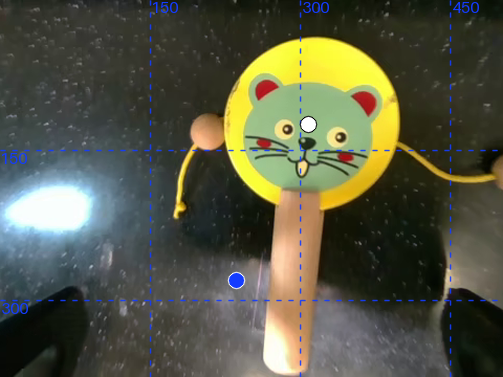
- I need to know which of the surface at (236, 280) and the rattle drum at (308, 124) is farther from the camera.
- the surface at (236, 280)
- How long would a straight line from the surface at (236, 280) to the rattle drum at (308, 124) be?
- about 2.4 inches
